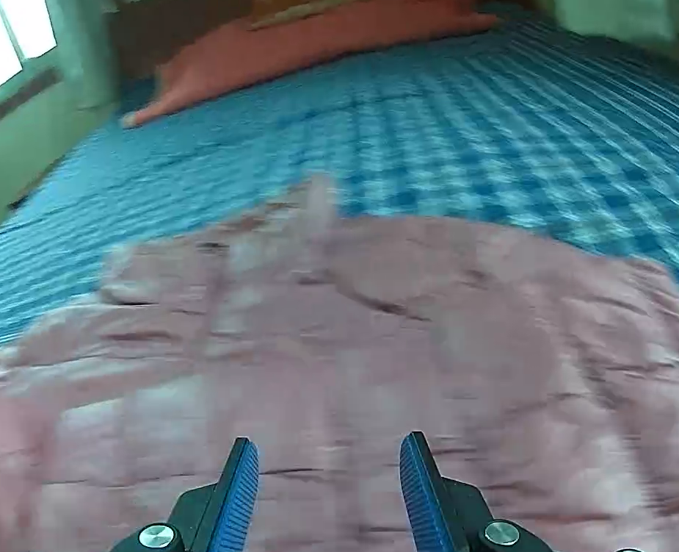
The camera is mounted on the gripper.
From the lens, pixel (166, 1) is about 1292 mm away.
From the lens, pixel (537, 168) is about 349 mm away.
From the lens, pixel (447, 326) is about 220 mm away.
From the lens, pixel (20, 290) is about 468 mm away.
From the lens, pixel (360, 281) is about 266 mm away.
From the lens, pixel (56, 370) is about 266 mm away.
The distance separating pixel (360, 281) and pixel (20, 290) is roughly 463 mm.
